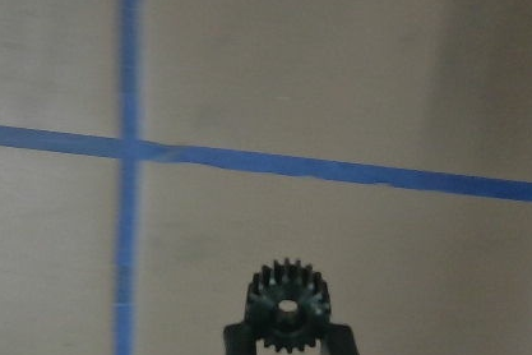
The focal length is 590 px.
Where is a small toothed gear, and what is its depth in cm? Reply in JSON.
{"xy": [287, 313], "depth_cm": 16.1}
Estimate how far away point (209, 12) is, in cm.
26.6
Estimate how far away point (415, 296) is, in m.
0.309
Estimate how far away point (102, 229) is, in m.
0.297
